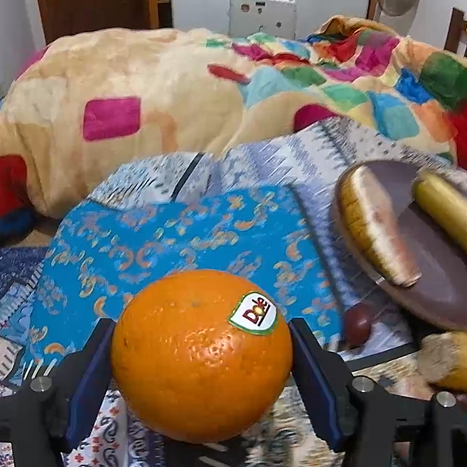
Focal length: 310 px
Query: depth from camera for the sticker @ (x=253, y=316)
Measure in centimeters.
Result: ~9.3 cm
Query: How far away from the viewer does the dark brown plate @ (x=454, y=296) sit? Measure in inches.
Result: ~6.5 in
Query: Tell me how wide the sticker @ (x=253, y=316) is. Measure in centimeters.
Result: ~1.4 cm
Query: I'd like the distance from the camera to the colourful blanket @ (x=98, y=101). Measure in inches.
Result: ~16.7 in
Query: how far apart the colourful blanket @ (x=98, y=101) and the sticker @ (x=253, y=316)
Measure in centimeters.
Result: ~45.2 cm
